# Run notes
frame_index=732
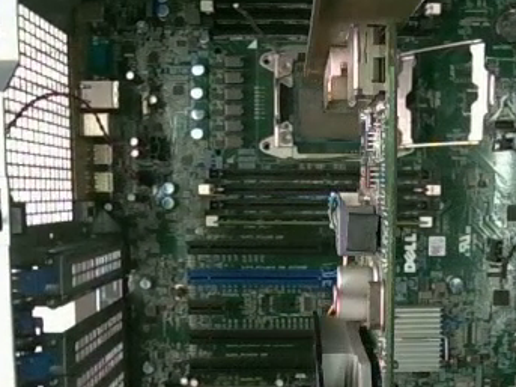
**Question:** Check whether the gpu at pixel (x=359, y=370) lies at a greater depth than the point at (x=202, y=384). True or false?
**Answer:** False.

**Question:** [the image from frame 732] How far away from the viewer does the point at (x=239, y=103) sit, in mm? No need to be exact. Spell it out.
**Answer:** Four hundred one millimetres.

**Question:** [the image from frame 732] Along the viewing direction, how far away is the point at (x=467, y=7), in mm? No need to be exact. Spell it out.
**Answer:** Three hundred ninety millimetres.

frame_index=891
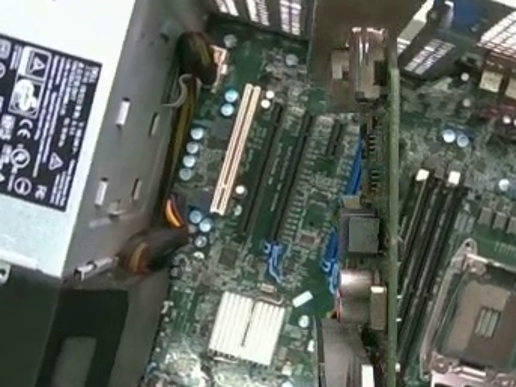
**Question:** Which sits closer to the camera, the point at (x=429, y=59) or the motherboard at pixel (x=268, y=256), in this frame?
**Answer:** The point at (x=429, y=59).

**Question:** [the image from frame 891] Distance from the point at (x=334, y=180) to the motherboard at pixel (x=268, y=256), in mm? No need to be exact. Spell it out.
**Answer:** Sixty-eight millimetres.

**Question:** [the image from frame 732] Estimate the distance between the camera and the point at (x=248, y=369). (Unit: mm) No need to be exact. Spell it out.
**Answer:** Four hundred one millimetres.

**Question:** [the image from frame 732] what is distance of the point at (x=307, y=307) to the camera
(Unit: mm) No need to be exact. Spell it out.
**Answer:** Three hundred ninety-eight millimetres.

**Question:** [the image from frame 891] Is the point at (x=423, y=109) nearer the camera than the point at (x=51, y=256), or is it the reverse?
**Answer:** The point at (x=51, y=256).

